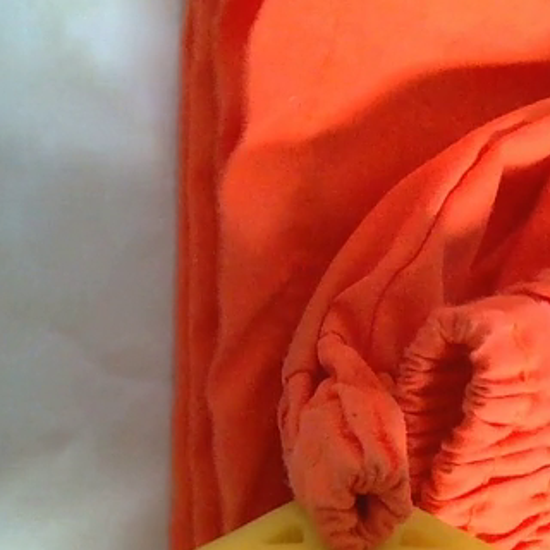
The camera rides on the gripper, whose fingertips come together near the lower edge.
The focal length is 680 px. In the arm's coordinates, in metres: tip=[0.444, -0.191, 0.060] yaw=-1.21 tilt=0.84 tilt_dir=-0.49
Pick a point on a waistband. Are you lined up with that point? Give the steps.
Waistband: pixel (513, 392)
Going straight down, the gripper lands at: (248, 502)
Gap right in the image ≈ 0.021 m
Gap up in the image ≈ 0.020 m
Image right, in the arm's axes = (cos(yaw), sin(yaw)) = (cos(-1.21), sin(-1.21)) = (0.353, -0.936)
Image up, in the arm's axes = (-sin(yaw), cos(yaw)) = (0.936, 0.353)
Move = gap right × image right + gap up × image up = 0.021 × (0.353, -0.936) + 0.020 × (0.936, 0.353) = (0.026, -0.013) m
Goal = tip + move = (0.444, -0.191) + (0.026, -0.013) = (0.470, -0.204) m
Length of the move = √(0.026² + (-0.013)²) = 0.029 m
Lined up (within 0.02 m)? 0.029 ≥ 0.02, so no
